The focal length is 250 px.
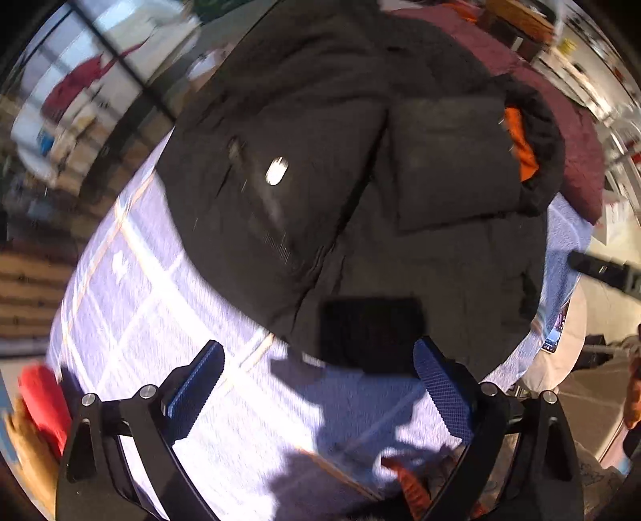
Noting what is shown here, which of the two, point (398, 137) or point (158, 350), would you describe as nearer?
point (398, 137)

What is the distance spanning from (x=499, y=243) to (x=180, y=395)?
0.303 meters

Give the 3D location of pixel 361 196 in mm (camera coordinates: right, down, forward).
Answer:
(44, -75, 249)

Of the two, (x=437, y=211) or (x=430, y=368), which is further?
(x=437, y=211)

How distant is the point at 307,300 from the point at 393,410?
0.533 ft

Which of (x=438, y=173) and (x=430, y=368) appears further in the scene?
(x=438, y=173)

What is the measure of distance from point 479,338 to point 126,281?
19.51 inches

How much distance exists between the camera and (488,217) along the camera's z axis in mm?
225

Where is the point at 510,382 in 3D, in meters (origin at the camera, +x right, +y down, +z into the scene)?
(0.252, 0.151, 0.225)

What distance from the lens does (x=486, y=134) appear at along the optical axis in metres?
0.178

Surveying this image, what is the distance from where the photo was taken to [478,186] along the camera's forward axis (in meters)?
0.195

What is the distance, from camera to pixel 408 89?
24.5 centimetres

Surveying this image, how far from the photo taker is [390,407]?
24.1 centimetres

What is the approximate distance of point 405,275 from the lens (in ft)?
0.763

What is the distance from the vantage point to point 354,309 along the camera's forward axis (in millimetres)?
238

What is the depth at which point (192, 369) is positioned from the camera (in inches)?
3.19

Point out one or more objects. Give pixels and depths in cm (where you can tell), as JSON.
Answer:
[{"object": "pale blue checked cloth", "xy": [144, 305], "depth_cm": 30.2}, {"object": "dark railing", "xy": [120, 72]}, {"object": "big black padded jacket", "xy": [341, 168]}]

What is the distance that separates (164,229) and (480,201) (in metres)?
0.409
